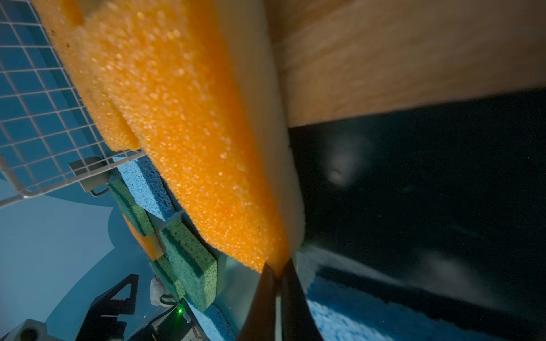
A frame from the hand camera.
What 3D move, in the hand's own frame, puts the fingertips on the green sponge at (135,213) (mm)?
left: 240 / down: 134 / forward: 194
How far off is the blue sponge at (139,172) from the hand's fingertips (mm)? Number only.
176
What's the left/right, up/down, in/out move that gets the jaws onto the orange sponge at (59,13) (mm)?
left: 105 / up: 107 / forward: 50
